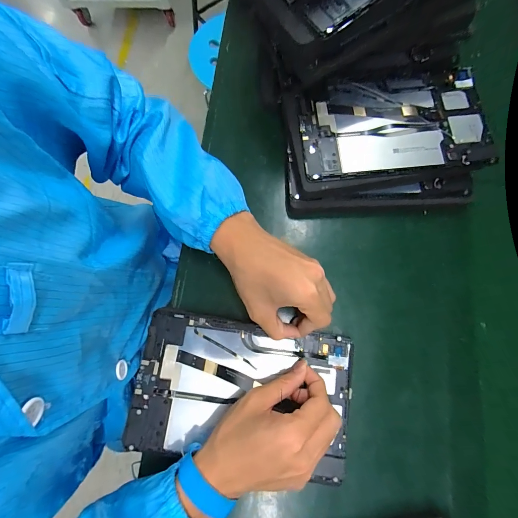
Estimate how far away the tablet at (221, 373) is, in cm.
32.1
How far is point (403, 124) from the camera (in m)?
0.36
